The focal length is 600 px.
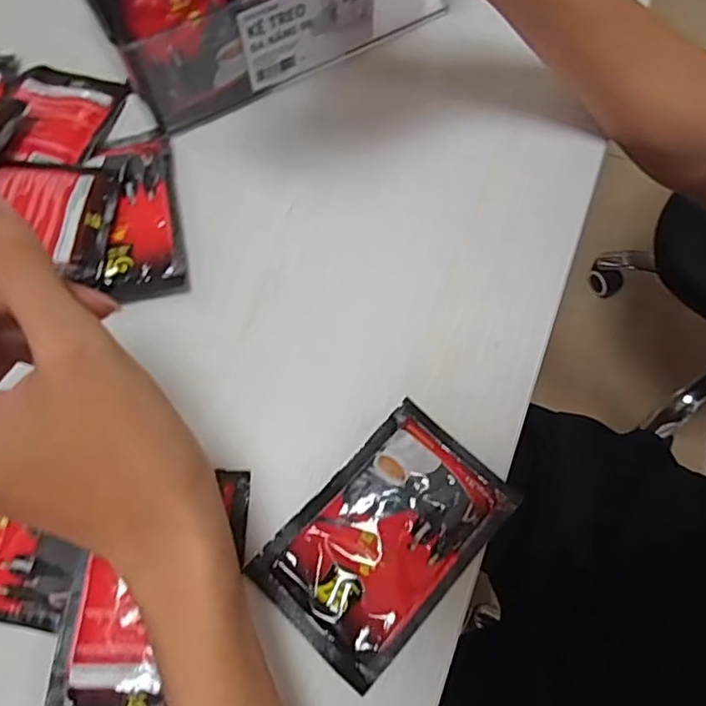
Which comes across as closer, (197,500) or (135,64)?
(197,500)

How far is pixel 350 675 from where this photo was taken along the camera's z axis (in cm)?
24.2

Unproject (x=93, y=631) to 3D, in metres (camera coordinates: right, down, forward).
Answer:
(-0.102, 0.110, 0.245)

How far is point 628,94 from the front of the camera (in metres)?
0.31

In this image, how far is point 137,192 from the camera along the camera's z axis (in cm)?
32.9

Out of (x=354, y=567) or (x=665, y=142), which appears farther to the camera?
(x=665, y=142)

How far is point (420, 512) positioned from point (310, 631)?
0.07m

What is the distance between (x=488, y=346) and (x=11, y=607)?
0.784ft

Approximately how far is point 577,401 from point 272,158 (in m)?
0.93

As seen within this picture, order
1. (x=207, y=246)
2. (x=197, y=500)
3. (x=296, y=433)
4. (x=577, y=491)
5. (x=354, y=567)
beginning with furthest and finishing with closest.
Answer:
(x=577, y=491), (x=207, y=246), (x=296, y=433), (x=354, y=567), (x=197, y=500)

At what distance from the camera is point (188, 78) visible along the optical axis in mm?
326

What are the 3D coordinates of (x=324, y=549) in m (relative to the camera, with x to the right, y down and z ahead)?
(-0.012, 0.084, 0.261)

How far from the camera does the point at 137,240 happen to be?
319mm

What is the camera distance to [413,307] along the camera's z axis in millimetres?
313

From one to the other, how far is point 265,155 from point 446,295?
131 millimetres

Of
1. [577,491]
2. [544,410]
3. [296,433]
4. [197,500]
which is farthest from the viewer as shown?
[544,410]

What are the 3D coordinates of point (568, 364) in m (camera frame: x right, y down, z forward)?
(0.408, 0.021, 1.130)

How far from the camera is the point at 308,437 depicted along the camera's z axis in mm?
288

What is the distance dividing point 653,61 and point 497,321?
0.16m

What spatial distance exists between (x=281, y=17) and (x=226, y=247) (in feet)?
0.42

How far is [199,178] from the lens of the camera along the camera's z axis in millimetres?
334

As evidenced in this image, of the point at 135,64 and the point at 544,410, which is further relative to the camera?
the point at 544,410

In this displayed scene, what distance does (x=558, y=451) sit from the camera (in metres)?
0.55
